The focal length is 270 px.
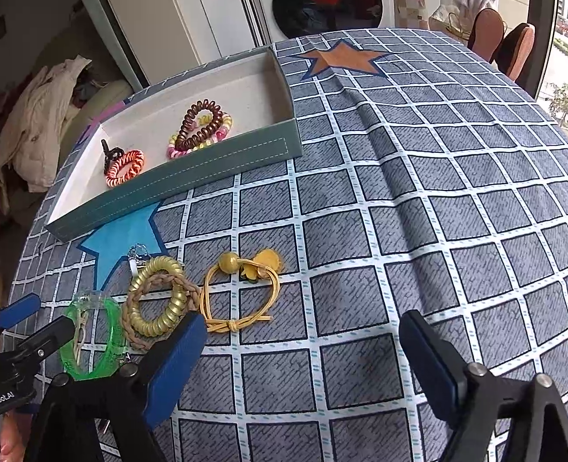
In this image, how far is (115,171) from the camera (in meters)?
0.26

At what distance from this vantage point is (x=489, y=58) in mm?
530

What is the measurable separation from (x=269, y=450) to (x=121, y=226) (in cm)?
21.9

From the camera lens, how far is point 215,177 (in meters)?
0.21

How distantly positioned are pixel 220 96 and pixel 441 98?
0.26m

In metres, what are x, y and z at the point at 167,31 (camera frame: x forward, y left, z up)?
(0.756, 0.465, 0.778)

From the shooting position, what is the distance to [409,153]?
17.9cm

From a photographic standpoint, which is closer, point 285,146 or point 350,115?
point 285,146

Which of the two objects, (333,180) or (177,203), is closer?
(333,180)

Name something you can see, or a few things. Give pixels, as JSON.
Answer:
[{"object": "yellow tie", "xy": [239, 294]}]

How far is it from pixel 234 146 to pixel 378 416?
0.632 feet

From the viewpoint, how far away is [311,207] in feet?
0.58

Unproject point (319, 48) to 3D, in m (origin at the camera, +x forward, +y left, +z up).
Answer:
(0.349, -0.051, 0.288)

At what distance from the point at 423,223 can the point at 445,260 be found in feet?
0.09

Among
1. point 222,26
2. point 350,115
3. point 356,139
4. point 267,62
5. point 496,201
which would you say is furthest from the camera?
point 222,26

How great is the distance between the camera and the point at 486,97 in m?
0.21

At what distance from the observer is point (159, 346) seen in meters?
0.08

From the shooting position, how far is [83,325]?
0.556ft
